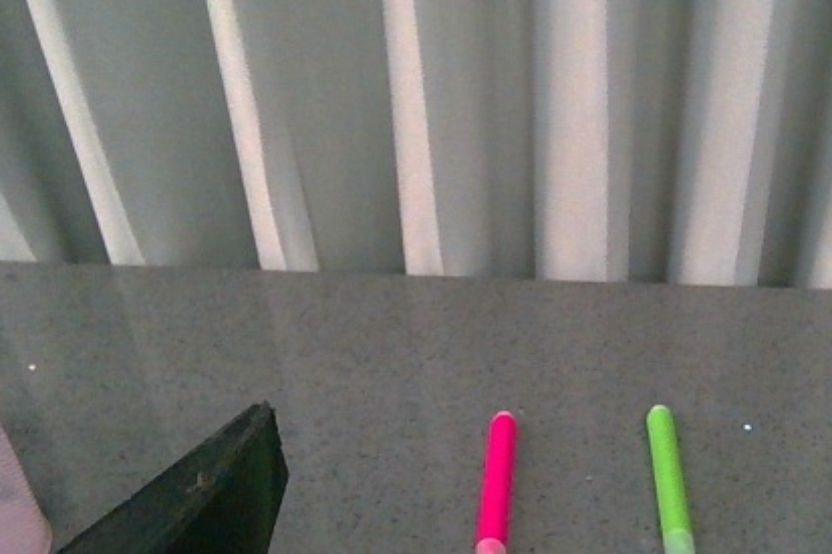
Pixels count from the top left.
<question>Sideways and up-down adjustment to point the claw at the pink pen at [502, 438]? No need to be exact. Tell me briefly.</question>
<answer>That's 3 cm left and 26 cm down.</answer>
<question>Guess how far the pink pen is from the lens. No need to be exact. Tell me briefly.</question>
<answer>Somewhere near 48 cm.</answer>
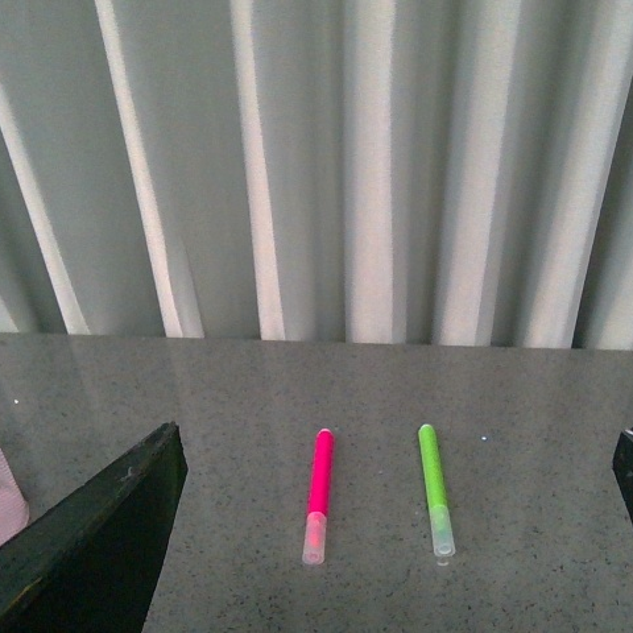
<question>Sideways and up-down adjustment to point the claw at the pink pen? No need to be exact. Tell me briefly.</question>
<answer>That's 3 cm left and 26 cm down.</answer>
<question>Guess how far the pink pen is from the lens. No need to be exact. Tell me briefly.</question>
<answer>Somewhere near 45 cm.</answer>
